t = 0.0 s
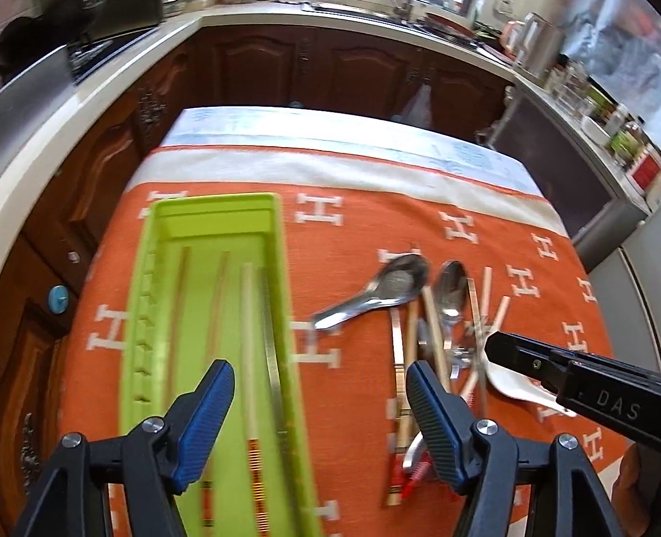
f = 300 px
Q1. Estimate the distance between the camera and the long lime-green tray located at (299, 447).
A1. 156 millimeters.

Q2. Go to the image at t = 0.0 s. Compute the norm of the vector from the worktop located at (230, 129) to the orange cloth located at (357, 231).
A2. 255 millimeters.

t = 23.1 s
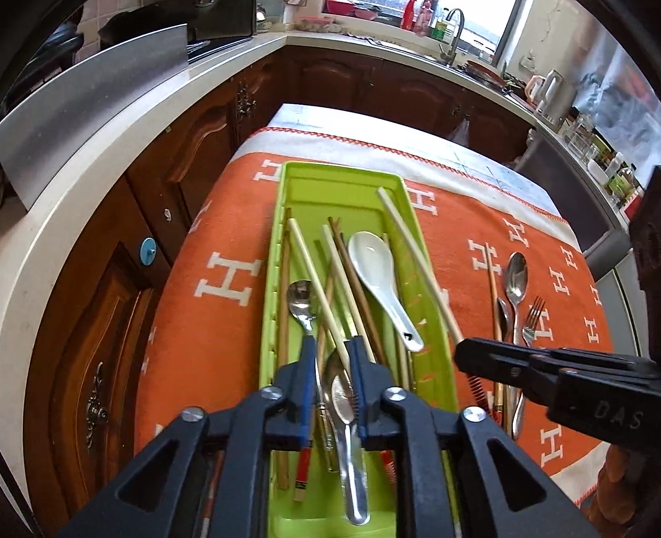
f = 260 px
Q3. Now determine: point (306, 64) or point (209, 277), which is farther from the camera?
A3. Point (306, 64).

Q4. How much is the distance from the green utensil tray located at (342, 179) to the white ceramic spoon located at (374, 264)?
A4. 92 millimeters.

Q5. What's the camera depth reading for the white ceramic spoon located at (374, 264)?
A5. 218 millimeters.

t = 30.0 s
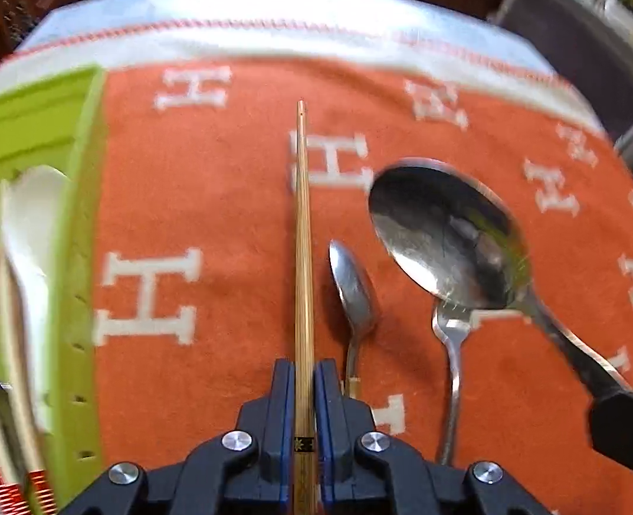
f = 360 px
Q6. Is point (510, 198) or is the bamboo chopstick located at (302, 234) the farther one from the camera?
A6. Point (510, 198).

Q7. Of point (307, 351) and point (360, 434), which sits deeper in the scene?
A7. Point (307, 351).

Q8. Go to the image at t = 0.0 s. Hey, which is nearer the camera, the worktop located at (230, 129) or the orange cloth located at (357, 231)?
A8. The orange cloth.

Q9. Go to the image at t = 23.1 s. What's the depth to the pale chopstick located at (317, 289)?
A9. 192 millimeters.

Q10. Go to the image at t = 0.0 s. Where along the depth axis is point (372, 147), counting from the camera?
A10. 422 millimeters.

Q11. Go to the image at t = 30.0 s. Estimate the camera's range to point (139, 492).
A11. 58 millimeters.

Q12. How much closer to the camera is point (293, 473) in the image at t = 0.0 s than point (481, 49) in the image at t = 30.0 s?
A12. 175 millimeters.

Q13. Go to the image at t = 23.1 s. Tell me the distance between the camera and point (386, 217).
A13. 260 millimeters.

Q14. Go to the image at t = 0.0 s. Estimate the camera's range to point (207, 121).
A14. 408 millimeters.

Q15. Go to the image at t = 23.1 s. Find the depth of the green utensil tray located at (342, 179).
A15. 246 millimeters.

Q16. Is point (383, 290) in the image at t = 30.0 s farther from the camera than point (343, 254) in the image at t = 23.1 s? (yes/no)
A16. No.

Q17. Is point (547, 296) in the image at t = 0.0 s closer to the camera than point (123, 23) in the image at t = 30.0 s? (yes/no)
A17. No.

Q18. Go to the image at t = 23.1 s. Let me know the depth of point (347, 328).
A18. 187 millimeters.

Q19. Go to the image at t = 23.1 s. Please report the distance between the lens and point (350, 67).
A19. 721 millimeters.

